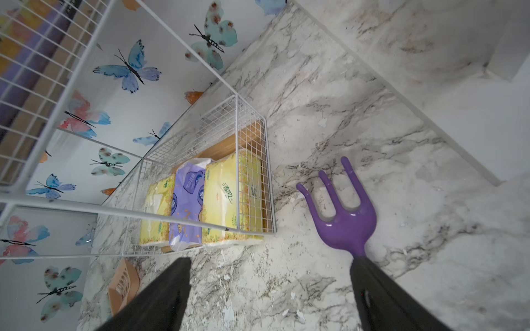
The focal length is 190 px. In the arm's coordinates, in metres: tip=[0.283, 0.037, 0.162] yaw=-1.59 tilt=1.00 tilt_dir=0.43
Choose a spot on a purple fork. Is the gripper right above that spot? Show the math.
Purple fork: pixel (345, 233)
Spot straight below the gripper: (343, 258)
Gap right in the image ≈ 0.010 m
Gap up in the image ≈ 0.024 m
Image right, in the arm's axes = (cos(yaw), sin(yaw)) = (cos(-1.59), sin(-1.59)) = (-0.019, -1.000)
Image up, in the arm's axes = (-sin(yaw), cos(yaw)) = (1.000, -0.019)
Move = gap right * image right + gap up * image up = 0.010 * (-0.019, -1.000) + 0.024 * (1.000, -0.019) = (0.024, -0.010) m
New position = tip + move = (0.283, 0.037) + (0.024, -0.010) = (0.307, 0.027) m
Length of the move = sqrt(0.024^2 + (-0.010)^2) = 0.026 m
Lined up (within 0.02 m)? 0.026 >= 0.02, so no
